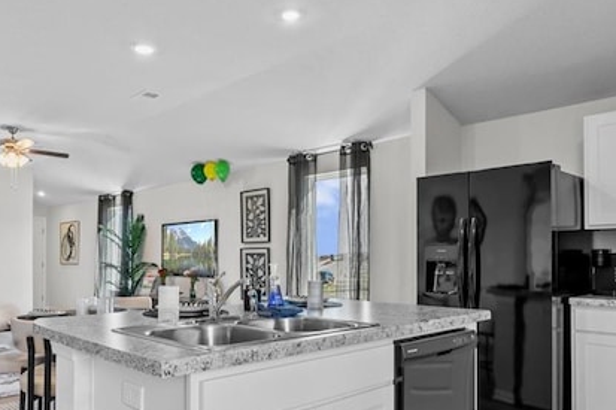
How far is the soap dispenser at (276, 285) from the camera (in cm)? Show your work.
Endpoints: (275, 263), (275, 308)
True size ≈ 21.7 cm
Size in the image = 308 − 263 = 45 px
Focal length ≈ 530 px
Depth = focal length × true size ÷ size in the image = 530 × 21.7 ÷ 45 = 255.6 cm
